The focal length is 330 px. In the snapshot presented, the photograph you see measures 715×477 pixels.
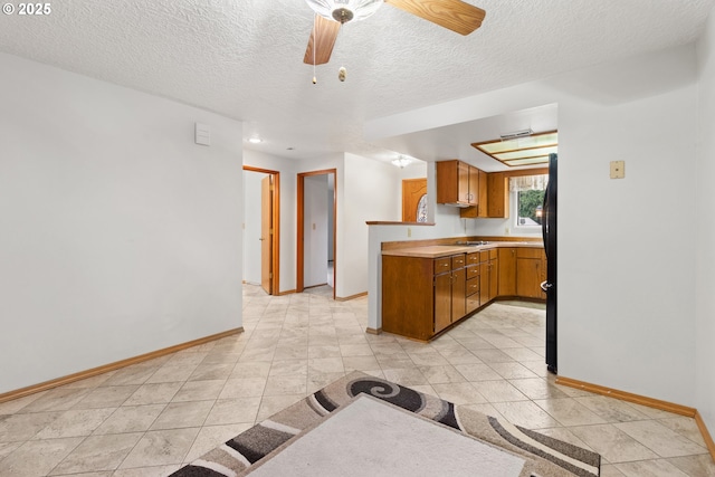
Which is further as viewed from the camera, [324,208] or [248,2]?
[324,208]

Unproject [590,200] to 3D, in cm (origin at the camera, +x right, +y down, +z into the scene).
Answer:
(166, -27, 234)

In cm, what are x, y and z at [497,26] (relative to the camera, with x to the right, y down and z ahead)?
(81, -123, 189)

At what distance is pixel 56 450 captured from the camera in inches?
66.5

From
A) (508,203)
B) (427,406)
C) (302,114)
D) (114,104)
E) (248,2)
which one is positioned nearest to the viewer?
(248,2)

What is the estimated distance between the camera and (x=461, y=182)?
4.63 metres

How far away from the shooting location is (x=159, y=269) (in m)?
2.95

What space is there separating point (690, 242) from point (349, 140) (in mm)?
3466

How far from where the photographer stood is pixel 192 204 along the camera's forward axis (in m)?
3.17

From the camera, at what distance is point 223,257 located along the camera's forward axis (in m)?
3.47

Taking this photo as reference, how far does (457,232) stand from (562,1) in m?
3.88

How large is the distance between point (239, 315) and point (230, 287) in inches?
13.4

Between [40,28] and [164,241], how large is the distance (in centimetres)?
165

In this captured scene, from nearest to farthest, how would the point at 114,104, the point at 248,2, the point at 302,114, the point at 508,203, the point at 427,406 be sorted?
1. the point at 248,2
2. the point at 427,406
3. the point at 114,104
4. the point at 302,114
5. the point at 508,203

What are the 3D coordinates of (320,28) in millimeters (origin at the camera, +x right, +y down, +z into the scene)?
(-177, -992, 1546)

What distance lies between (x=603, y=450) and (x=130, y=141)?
3.85 m

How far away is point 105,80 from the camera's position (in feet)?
8.48

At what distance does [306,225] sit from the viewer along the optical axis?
597 centimetres

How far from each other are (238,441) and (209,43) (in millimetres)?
2355

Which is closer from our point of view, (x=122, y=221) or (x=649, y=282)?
(x=649, y=282)

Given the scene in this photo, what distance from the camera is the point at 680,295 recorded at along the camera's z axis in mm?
2053

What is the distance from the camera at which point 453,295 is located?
11.9 feet

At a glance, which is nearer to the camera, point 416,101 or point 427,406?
point 427,406
